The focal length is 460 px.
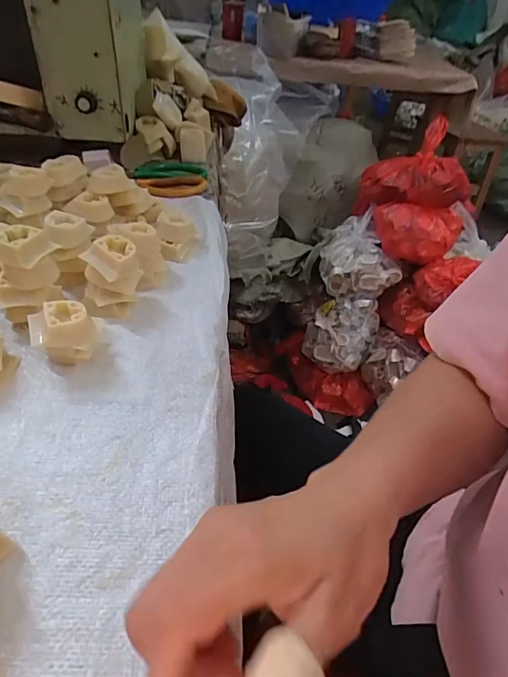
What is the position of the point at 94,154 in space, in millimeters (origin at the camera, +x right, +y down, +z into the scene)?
(-219, -253, 628)

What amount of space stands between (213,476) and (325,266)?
104.4cm

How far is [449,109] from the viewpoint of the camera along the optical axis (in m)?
1.678

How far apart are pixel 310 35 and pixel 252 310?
0.980 meters

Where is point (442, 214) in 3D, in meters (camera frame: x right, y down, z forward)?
(0.501, -0.329, 1.211)

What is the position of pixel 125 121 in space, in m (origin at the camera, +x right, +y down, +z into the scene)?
(-0.181, -0.306, 0.644)

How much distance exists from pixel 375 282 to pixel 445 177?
12.83 inches

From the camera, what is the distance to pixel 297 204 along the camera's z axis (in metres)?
1.380

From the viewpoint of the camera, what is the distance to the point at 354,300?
123.4 centimetres

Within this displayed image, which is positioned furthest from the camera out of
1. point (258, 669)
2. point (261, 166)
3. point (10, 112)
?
point (261, 166)

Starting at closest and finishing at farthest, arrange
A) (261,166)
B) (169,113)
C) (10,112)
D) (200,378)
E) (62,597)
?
1. (62,597)
2. (200,378)
3. (10,112)
4. (169,113)
5. (261,166)

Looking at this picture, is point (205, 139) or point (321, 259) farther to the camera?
point (321, 259)

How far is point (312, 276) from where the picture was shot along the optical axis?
1326 mm

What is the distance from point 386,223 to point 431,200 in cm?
12.5

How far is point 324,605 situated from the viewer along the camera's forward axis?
0.518ft

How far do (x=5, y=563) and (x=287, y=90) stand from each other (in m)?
1.497

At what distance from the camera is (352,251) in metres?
1.252

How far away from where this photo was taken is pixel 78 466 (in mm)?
299

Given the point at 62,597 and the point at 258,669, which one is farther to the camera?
the point at 62,597

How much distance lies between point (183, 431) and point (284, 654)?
19.7 centimetres

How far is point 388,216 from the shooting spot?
1221mm

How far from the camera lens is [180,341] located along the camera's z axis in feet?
1.293
